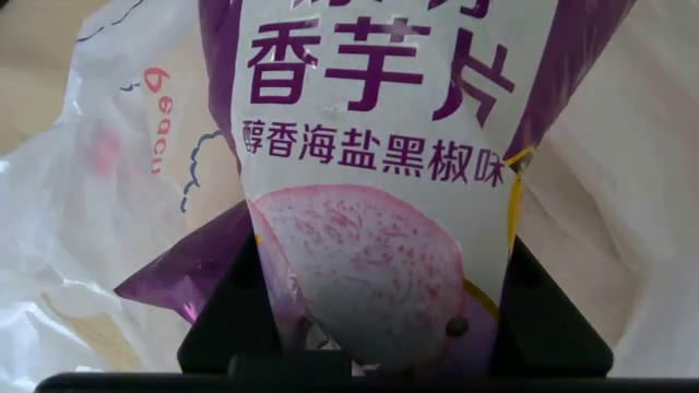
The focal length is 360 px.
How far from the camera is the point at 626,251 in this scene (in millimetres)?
174

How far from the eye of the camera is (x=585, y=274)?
17.7 cm

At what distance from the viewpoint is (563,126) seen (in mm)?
168

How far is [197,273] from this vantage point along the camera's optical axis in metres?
0.102

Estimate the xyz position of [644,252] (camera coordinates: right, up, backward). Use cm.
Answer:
(14.4, -2.7, -17.2)

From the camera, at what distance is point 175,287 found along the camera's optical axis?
0.103m

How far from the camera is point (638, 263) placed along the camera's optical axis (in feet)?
0.562

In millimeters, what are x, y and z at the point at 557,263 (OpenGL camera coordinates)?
(106, -34, -180)

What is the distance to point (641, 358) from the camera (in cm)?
15.7

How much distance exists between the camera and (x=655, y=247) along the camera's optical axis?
172 millimetres

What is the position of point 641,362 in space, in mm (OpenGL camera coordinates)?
(129, -73, -156)

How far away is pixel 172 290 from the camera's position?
10.4 centimetres
